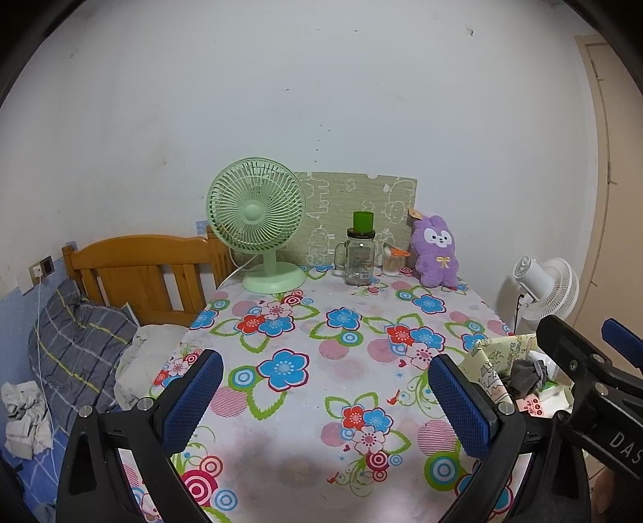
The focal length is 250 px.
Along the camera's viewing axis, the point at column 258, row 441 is 0.255 m out.
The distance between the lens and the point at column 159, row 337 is 0.548 m.
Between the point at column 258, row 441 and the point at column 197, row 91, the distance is 0.886 m.
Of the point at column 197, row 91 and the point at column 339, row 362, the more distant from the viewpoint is the point at column 197, row 91.
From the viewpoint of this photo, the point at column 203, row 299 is 0.804 m away.
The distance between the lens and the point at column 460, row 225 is 0.720 m.
